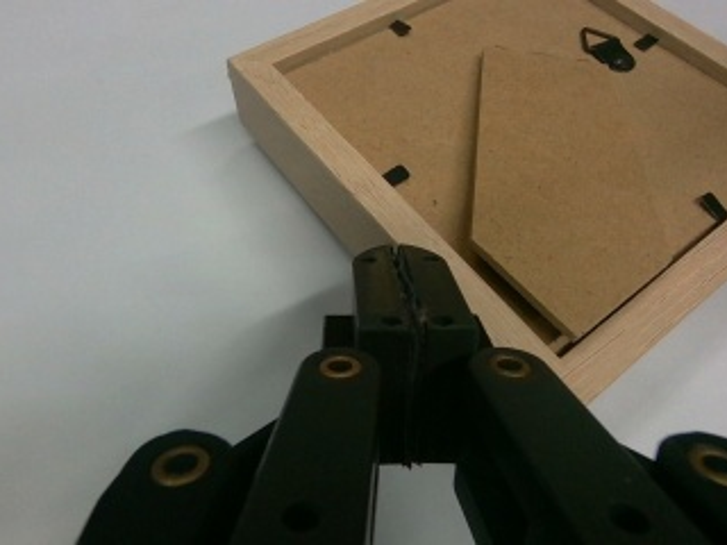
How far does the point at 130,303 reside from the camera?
0.130 metres

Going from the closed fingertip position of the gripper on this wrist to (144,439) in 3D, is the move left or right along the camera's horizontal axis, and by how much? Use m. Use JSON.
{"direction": "left", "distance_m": 0.058}

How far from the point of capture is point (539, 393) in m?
0.064

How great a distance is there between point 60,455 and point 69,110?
0.381 ft

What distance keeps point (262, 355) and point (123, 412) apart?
0.115ft

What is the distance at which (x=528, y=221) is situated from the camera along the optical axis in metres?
0.113

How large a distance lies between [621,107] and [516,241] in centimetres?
6.7

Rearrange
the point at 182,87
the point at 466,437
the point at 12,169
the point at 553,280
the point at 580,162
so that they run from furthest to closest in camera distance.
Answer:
the point at 182,87
the point at 12,169
the point at 580,162
the point at 553,280
the point at 466,437

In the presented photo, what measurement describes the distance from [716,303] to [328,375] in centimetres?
12.2

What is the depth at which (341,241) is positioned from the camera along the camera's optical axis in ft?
0.458

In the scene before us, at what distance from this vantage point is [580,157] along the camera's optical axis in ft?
0.422

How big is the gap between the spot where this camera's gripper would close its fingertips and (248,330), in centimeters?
3.9

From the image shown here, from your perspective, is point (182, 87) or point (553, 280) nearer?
point (553, 280)

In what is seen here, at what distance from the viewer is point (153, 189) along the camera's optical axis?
0.490ft

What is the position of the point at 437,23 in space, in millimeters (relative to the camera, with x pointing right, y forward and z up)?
(24, 163, 82)

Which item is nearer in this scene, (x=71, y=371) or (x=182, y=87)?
(x=71, y=371)

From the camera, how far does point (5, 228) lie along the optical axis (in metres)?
0.141

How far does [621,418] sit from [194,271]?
11.5cm

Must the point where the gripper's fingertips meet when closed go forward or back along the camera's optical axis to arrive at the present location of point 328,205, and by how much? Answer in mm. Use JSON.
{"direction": "forward", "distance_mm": 21}

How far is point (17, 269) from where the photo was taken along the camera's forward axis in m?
0.134

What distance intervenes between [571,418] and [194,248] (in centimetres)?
11.1

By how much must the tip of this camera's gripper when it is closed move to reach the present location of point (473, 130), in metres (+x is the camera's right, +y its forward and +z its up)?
(0.024, 0.023, 0.047)

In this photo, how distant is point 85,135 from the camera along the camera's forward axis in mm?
160

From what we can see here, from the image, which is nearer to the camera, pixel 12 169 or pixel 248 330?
pixel 248 330

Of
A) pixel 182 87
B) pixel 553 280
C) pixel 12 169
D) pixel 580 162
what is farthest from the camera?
pixel 182 87

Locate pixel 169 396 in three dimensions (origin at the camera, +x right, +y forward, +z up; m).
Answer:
(-0.047, 0.118, -0.030)

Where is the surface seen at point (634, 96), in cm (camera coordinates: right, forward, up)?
(8.0, 14.7, 5.2)
